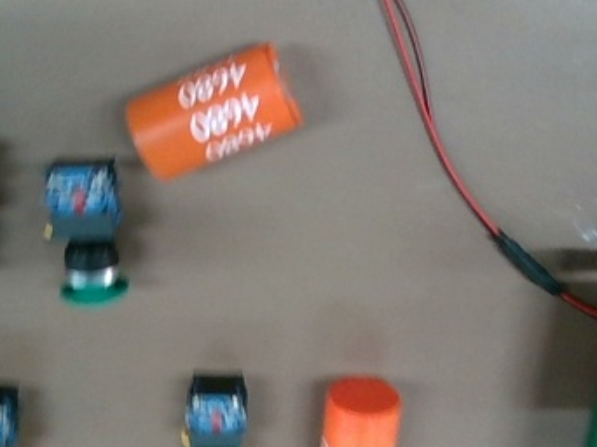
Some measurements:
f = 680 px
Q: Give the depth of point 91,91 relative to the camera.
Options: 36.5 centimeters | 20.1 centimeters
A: 36.5 centimeters
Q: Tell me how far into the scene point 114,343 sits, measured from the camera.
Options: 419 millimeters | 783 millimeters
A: 419 millimeters
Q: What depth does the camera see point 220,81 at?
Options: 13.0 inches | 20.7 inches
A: 13.0 inches
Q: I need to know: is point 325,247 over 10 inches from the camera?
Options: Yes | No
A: Yes
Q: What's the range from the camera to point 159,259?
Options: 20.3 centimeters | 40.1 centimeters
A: 40.1 centimeters
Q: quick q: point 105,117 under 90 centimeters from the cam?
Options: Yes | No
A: Yes
